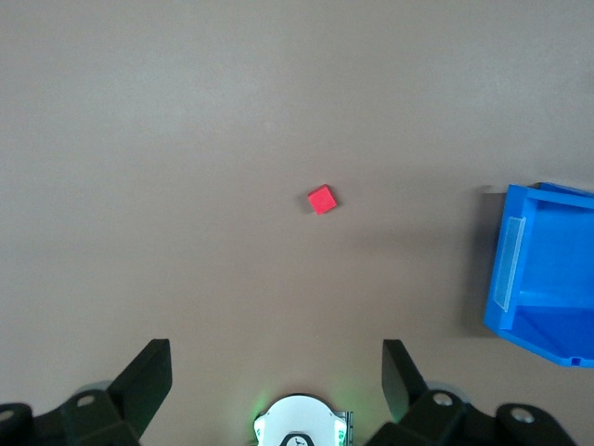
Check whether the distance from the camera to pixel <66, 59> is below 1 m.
Yes.
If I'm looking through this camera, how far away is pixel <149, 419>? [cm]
13.1 cm.
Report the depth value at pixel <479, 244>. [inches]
23.3 in.
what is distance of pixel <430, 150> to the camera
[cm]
56.1 cm.
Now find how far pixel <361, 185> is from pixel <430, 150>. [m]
0.118 m.
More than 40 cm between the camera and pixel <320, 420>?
Yes.
